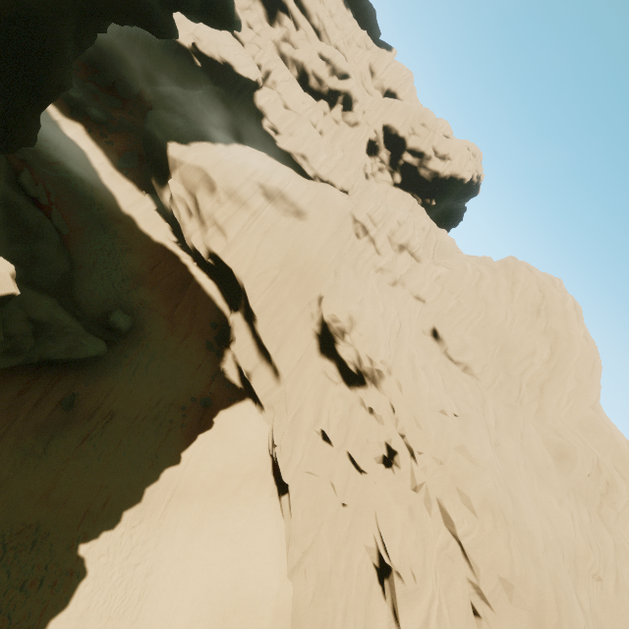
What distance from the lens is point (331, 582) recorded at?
15.4m

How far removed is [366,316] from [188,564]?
54.9 feet

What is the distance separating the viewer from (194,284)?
23.9 m

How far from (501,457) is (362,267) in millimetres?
16437

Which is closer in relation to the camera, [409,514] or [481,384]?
[409,514]

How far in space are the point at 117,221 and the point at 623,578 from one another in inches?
1510

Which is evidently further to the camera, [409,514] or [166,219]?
[166,219]

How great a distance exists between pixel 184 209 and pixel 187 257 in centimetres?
367

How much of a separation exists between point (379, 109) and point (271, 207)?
68.5 ft

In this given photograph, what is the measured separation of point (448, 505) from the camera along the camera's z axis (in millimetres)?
16344

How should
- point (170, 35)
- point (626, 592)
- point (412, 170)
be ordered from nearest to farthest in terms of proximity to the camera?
point (170, 35), point (626, 592), point (412, 170)

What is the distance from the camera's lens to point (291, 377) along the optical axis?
2145 centimetres

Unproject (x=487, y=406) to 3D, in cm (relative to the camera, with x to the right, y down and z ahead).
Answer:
(1197, 634, 2170)

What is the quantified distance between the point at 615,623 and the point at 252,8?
51754 mm

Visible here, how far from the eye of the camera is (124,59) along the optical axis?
2698cm

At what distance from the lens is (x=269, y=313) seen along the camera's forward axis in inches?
890

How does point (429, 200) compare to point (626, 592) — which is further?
point (429, 200)

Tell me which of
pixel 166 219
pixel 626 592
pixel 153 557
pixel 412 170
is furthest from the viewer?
pixel 412 170

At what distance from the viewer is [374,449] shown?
1925cm

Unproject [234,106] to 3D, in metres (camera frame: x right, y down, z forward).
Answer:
(-7.73, -20.06, 30.34)

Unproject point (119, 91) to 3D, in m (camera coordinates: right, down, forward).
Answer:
(-17.41, -19.86, 28.06)

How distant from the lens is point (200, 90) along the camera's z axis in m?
30.6

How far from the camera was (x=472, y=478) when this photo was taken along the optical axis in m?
17.1
